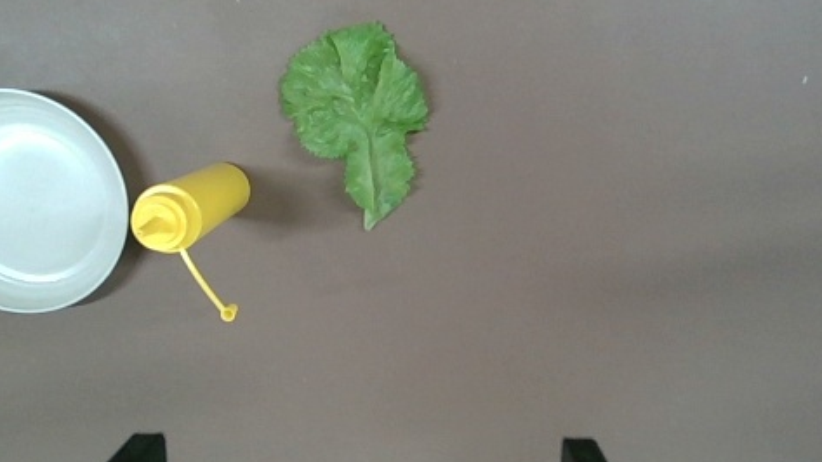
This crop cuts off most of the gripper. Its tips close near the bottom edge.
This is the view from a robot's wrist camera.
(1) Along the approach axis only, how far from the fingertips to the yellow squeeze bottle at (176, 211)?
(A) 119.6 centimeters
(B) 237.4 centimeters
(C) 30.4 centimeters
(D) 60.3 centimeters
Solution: (C) 30.4 centimeters
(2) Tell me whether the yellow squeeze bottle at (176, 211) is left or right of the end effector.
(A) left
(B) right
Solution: (A) left
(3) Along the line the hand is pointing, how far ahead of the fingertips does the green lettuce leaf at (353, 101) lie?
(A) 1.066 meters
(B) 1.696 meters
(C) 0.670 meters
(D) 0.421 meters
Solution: (D) 0.421 meters
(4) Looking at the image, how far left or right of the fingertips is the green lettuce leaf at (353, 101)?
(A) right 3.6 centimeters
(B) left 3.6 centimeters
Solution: (B) left 3.6 centimeters
